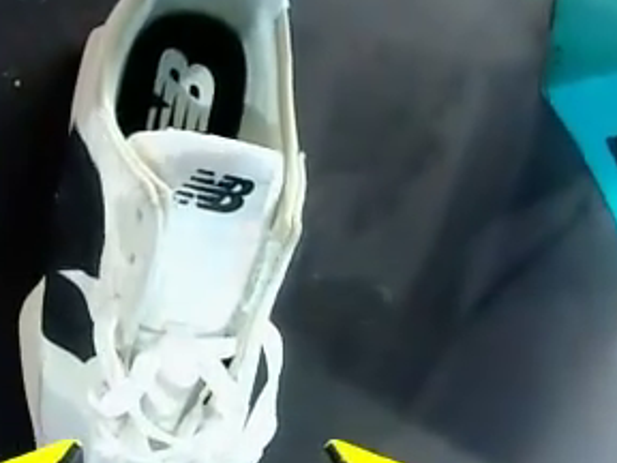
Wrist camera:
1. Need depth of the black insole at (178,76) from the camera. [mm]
~198 mm
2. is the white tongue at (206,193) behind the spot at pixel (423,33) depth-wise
no
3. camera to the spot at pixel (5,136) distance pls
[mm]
~192 mm
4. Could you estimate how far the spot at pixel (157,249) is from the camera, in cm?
~11.5 cm
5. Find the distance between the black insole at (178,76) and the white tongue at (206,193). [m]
~0.105 m
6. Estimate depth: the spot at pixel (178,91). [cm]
~19.8 cm
